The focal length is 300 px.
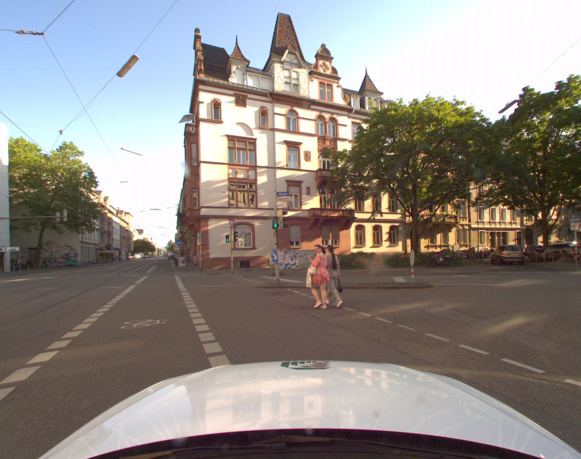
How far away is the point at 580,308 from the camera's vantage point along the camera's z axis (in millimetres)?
6974

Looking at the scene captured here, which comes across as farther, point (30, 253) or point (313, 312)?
point (30, 253)

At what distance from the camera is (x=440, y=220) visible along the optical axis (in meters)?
36.5

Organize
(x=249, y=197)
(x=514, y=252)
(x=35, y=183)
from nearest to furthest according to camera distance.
(x=514, y=252), (x=249, y=197), (x=35, y=183)

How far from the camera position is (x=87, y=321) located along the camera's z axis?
6984 mm

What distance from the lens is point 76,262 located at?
5326 cm

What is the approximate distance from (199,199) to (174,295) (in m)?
18.8

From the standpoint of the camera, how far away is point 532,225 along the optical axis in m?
45.1

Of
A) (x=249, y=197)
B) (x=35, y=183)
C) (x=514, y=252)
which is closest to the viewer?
(x=514, y=252)

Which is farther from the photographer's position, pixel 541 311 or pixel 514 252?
pixel 514 252

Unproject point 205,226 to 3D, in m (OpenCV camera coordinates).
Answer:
(-7.55, -0.27, 26.99)

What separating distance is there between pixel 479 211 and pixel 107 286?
44134 mm

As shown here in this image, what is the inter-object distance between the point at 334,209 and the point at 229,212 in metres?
10.6

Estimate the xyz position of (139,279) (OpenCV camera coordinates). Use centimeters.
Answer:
(-946, 314, 1892)

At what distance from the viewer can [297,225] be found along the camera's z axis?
99.6 feet

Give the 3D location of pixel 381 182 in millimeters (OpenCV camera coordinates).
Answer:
(6495, -3228, 20972)

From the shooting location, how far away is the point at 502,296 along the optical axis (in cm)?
886

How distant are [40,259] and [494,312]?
64.8 meters

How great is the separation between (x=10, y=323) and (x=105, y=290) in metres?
6.36

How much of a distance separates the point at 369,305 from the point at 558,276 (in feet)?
42.3

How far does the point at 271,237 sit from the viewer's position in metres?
29.3

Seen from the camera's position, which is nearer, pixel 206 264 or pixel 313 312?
pixel 313 312

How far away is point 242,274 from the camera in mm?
21870
